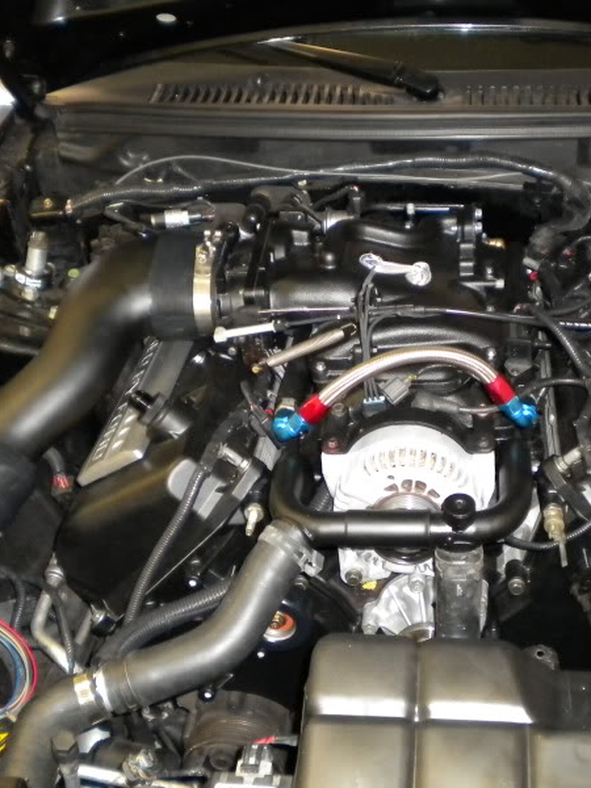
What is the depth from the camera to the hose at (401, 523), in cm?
98.5
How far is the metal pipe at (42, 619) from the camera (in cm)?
98.0
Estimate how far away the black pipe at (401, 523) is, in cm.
98.5
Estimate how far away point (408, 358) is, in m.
1.07
